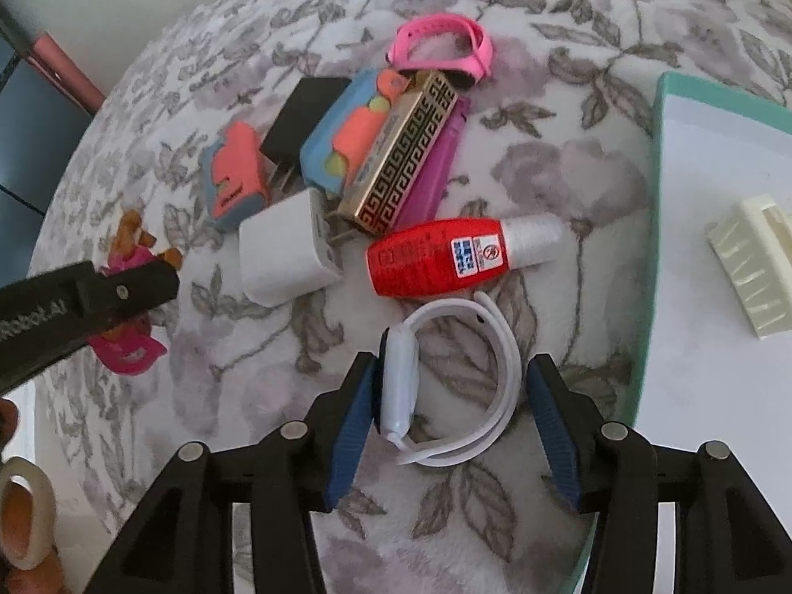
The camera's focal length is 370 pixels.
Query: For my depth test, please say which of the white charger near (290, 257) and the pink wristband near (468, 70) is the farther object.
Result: Between the white charger near (290, 257) and the pink wristband near (468, 70), the one lying at greater depth is the pink wristband.
